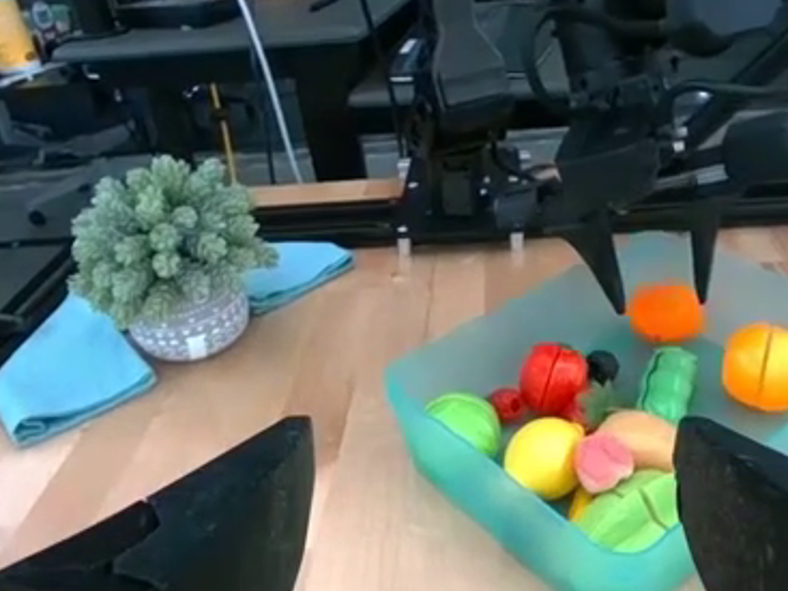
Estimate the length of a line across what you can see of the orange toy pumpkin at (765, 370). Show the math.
True span ≈ 5.1 cm
Endpoints: (756, 409), (776, 327)
Apparent span = sqrt((776 - 756)^2 + (409 - 327)^2) = 84 px
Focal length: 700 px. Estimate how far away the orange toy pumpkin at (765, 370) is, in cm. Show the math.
Depth = focal length * true span / apparent span = 700 * 5.1 / 84 = 42.5 cm
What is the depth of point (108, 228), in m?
0.478
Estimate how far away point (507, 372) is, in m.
0.455
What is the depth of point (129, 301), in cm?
47.8
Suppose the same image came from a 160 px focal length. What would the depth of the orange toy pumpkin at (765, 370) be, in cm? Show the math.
Depth = focal length * true span / apparent span = 160 * 5.1 / 84 = 9.7 cm
